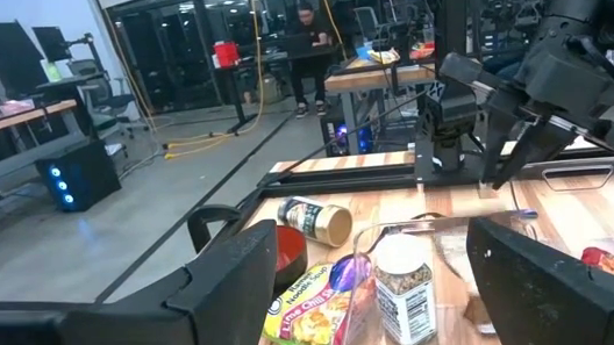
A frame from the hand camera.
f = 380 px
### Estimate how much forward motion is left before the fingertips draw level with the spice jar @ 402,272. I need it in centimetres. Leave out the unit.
18.6

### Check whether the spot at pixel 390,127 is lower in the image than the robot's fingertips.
no

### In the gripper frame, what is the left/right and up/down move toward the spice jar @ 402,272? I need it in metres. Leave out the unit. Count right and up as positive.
(0.041, -0.144)

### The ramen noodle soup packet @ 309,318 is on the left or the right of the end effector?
left

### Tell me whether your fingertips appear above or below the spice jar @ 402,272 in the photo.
above

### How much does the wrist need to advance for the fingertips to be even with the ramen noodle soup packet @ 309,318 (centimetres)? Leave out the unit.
20.7

